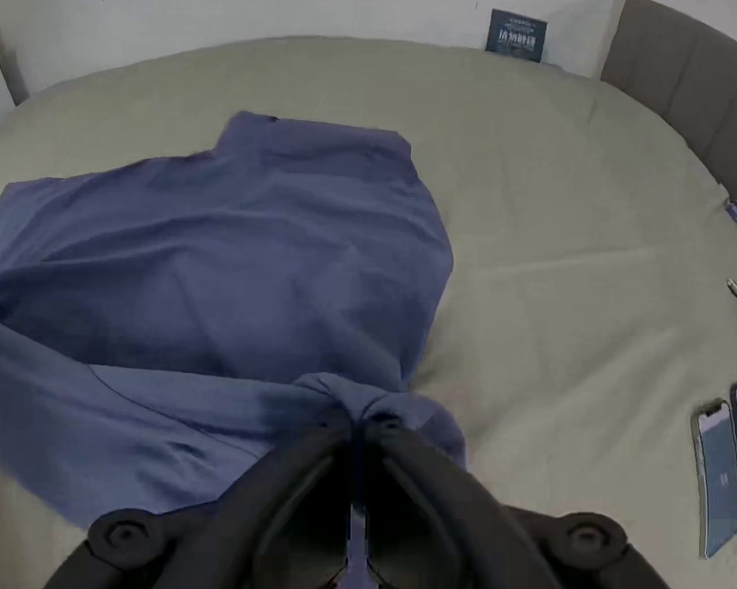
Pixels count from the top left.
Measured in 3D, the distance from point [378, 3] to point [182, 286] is 88.7 cm.
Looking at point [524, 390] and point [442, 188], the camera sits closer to point [524, 390].
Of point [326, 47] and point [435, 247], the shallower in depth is point [435, 247].
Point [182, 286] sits 21.0 cm from the camera.
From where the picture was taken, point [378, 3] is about 62.8 cm away.
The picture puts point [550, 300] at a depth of 23.1 cm.
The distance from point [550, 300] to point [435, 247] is 10.2 cm.
